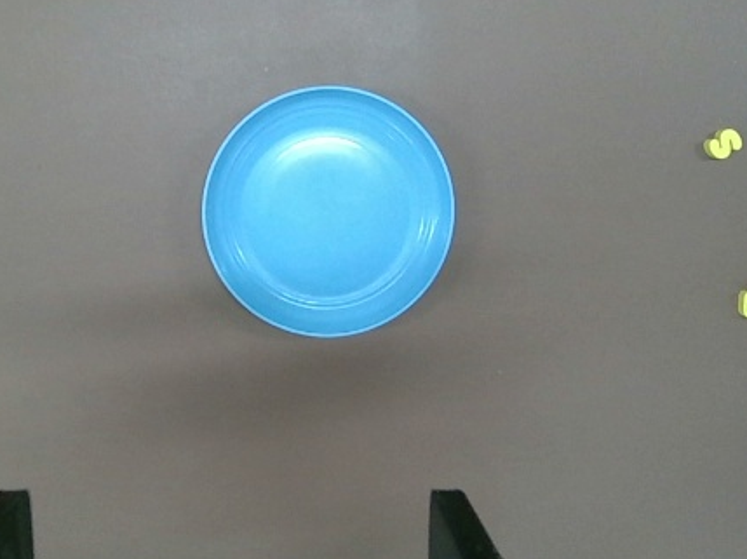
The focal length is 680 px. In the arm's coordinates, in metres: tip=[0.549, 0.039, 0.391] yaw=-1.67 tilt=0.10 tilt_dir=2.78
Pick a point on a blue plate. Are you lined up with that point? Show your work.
Blue plate: at (329, 197)
Spot straight below the gripper: (275, 236)
Offset right in the image ≈ 0.044 m
Offset up in the image ≈ 0.031 m
Image right, in the arm's axes = (cos(yaw), sin(yaw)) = (cos(-1.67), sin(-1.67)) = (-0.099, -0.995)
Image up, in the arm's axes = (-sin(yaw), cos(yaw)) = (0.995, -0.099)
Move = offset right × image right + offset up × image up = 0.044 × (-0.099, -0.995) + 0.031 × (0.995, -0.099) = (0.026, -0.047) m
Target = tip + move = (0.549, 0.039) + (0.026, -0.047) = (0.575, -0.008) m
Length of the move = √(0.026² + (-0.047)²) = 0.054 m
Lined up (within 0.02 m)? 0.054 ≥ 0.02, so no
